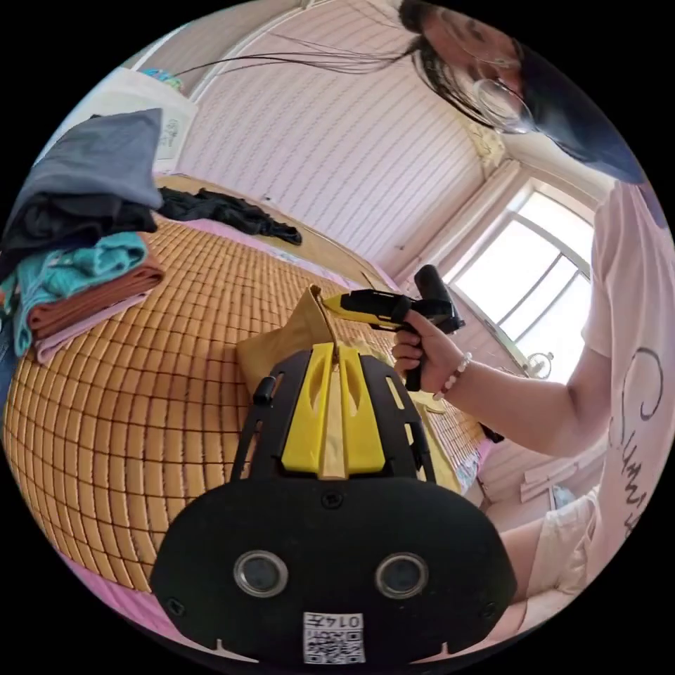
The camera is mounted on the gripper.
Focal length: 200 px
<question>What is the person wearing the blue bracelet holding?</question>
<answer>The bracelet is whitish, not blue; a black and yellow gripper.</answer>
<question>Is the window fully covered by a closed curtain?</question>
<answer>No, the window is uncovered and light is coming in.</answer>
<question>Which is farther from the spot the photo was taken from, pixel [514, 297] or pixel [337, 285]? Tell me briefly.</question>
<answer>Measured from the camera, the farther of pixel [514, 297] and pixel [337, 285] is pixel [514, 297].</answer>
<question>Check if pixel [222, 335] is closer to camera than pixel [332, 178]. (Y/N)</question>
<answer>Y</answer>
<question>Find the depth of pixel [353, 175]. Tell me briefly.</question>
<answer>The distance between the lens and pixel [353, 175] is 1.53m.</answer>
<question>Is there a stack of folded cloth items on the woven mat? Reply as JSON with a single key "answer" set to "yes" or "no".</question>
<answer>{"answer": "yes"}</answer>
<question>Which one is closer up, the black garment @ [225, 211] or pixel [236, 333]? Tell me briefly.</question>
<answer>From the camera's viewpoint, the closer of the black garment @ [225, 211] and pixel [236, 333] is pixel [236, 333].</answer>
